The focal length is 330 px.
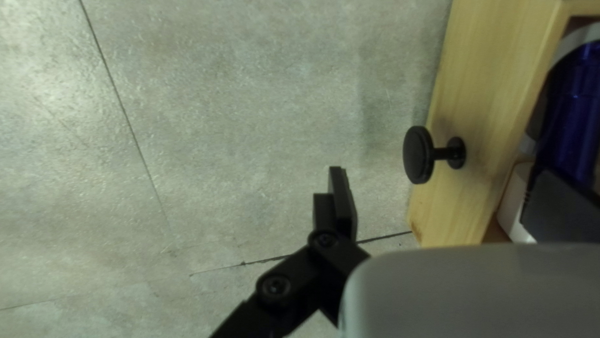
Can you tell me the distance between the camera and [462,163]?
0.552 feet

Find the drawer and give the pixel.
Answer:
(482, 113)

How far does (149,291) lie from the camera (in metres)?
0.248

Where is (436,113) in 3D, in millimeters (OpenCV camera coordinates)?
(80, -33, 195)

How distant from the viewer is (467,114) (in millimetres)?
165

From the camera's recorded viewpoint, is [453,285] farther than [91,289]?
No

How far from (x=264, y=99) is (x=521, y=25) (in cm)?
12.1

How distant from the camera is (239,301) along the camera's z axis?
270 mm

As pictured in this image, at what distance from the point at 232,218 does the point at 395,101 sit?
0.129 metres

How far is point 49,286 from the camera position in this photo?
23.0 cm

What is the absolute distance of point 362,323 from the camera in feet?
0.221

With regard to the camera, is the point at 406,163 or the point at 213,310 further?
the point at 213,310

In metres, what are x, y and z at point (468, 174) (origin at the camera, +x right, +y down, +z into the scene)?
(0.084, 0.002, 0.165)

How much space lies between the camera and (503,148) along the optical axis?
0.141 meters

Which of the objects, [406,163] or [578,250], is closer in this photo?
[578,250]

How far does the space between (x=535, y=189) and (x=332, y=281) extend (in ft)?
0.354

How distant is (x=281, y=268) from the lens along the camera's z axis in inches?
4.04

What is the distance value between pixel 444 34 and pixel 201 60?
132 mm
